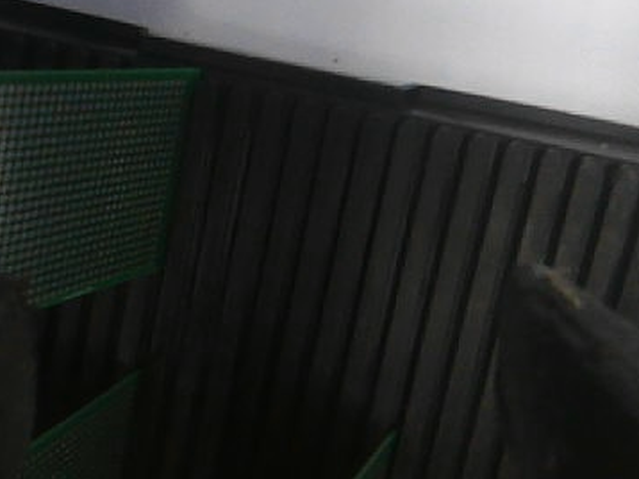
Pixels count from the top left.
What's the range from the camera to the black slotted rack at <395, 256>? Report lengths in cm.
It's 24.9 centimetres away.
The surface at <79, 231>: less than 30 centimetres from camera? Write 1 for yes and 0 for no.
1
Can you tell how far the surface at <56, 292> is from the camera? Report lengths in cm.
21.6 centimetres or so.
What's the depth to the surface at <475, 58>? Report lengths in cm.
26.6 centimetres or so.
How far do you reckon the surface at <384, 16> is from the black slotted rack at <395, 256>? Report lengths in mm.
Roughly 74 millimetres in a straight line.
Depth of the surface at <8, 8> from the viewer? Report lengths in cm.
Maybe 27.0 centimetres.
